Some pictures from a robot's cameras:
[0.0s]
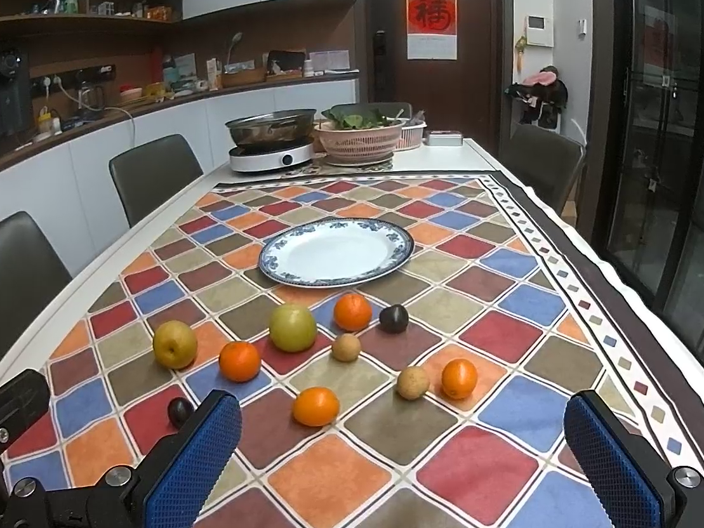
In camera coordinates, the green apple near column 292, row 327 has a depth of 0.355 m.
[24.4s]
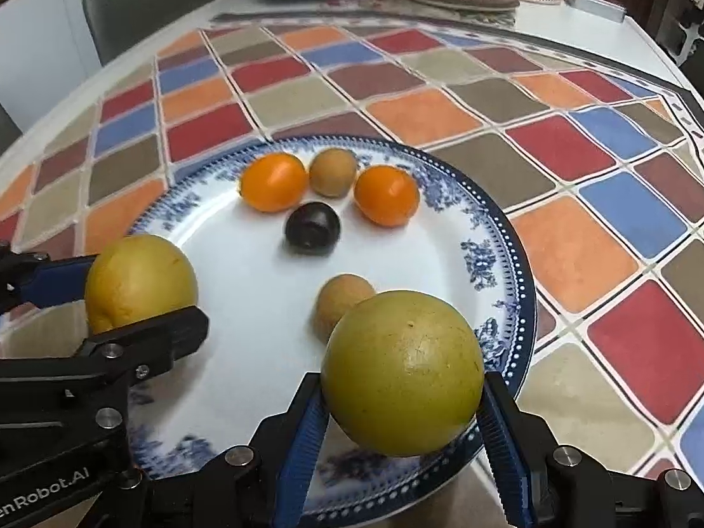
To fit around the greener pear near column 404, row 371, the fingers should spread 0.046 m.
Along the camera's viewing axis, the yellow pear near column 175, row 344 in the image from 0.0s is 0.325 m out.
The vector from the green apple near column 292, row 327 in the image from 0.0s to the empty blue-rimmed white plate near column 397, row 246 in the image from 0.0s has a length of 0.231 m.
